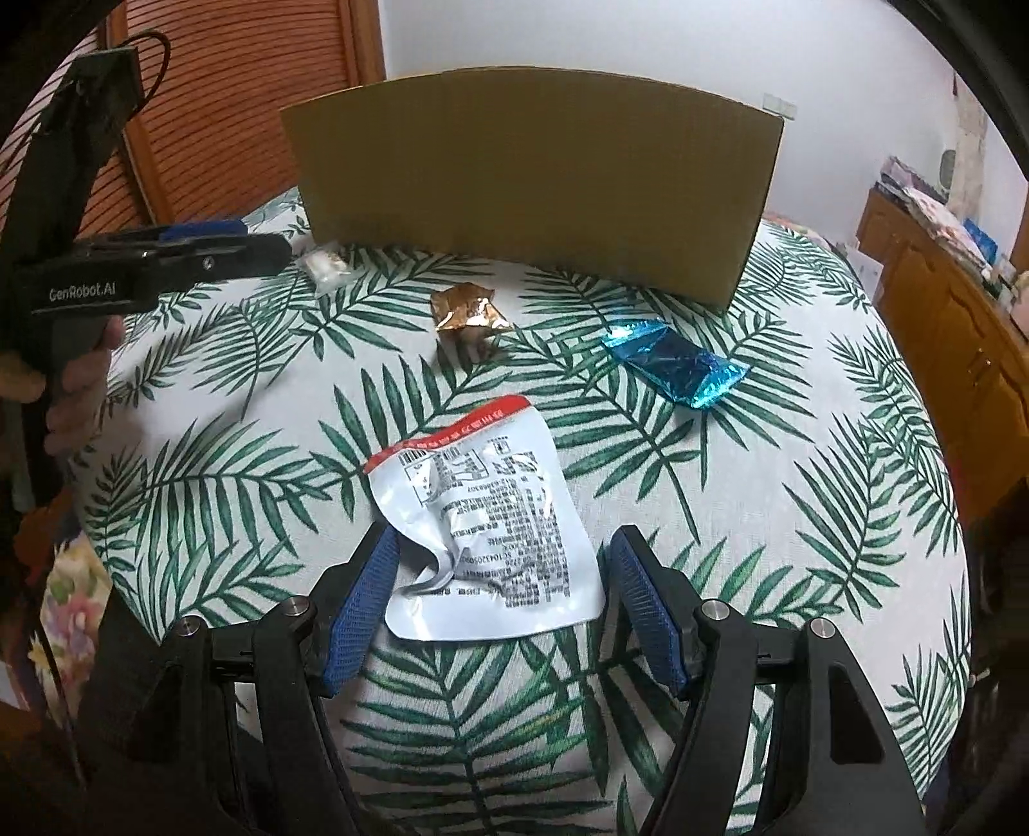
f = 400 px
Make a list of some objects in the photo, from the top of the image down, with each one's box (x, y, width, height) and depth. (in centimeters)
cardboard box: [282, 67, 501, 240]; 16.2 cm
clear plastic wrapper: [297, 242, 59, 55]; 22.3 cm
gold foil wrapper: [430, 282, 84, 59]; 17.3 cm
blue foil wrapper: [601, 320, 148, 90]; 15.4 cm
white plastic pouch: [365, 395, 238, 246]; 11.3 cm

